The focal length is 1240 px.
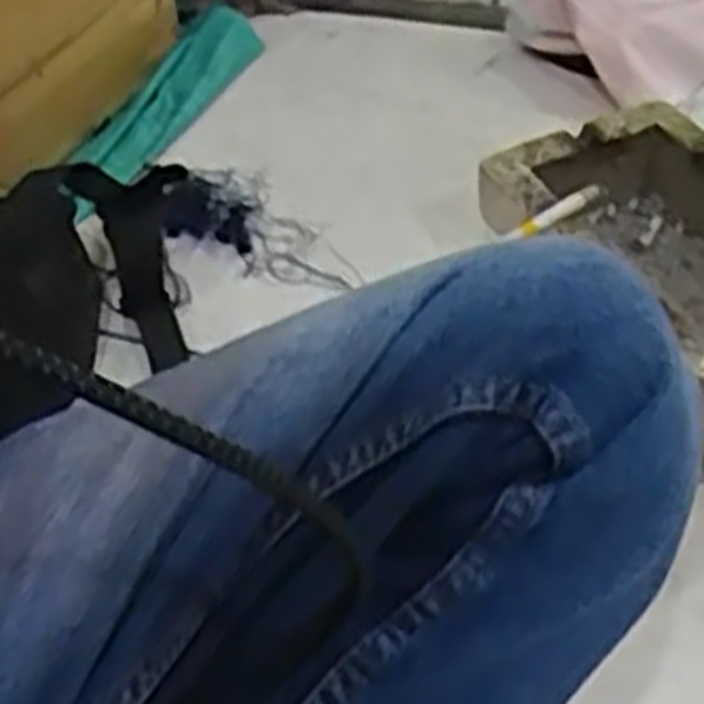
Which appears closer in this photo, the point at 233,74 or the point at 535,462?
the point at 535,462

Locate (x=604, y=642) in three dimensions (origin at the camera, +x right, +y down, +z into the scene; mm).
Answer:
(78, 90, 395)

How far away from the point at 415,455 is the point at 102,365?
39.3 cm

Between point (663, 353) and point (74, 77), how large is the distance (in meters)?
0.562

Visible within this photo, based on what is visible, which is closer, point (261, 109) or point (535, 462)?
point (535, 462)

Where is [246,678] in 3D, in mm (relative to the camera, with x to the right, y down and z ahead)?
(-31, 96, 374)

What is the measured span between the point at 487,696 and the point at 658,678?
215 millimetres

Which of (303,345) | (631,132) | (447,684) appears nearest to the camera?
(447,684)

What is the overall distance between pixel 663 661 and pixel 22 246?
0.419 m

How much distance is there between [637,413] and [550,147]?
1.192ft

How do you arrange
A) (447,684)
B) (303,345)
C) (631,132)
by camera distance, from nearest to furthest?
1. (447,684)
2. (303,345)
3. (631,132)

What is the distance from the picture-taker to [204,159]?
33.11 inches

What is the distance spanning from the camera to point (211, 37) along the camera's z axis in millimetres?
920

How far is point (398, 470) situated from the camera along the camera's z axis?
1.217 feet

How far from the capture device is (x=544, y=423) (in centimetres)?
36.5

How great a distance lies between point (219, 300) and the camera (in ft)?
2.464

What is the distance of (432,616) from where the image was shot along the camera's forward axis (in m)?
0.369

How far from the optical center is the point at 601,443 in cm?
36.8

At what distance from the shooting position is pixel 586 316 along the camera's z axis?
37.9cm

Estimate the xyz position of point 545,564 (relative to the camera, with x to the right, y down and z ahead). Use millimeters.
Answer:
(57, 62, 372)

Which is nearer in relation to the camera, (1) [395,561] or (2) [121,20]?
(1) [395,561]

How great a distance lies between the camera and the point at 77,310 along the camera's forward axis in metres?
0.724

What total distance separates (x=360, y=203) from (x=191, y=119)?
0.163 meters
